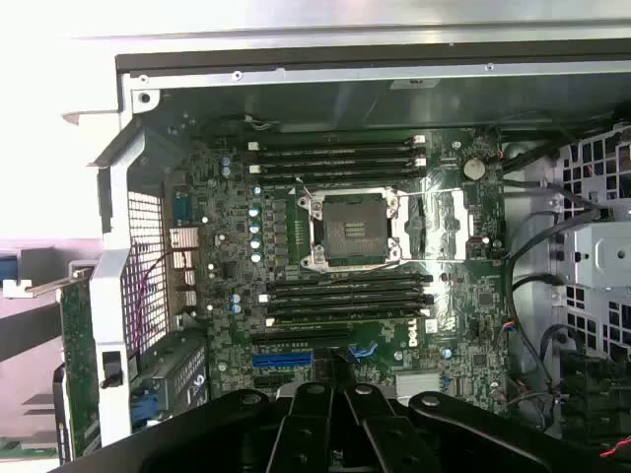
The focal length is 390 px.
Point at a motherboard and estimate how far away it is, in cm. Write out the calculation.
Pixel: (353, 243)
Opposite edges: (194, 274), (502, 268)
Size in the image = √((502 − 194)² + (274 − 268)²) = 308 px
Physical size ≈ 28.8 cm
Depth = focal length × physical size ÷ size in the image = 390 × 28.8 ÷ 308 = 36.5 cm
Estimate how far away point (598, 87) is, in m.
0.27
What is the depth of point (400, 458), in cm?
7.3
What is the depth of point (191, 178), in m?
0.35
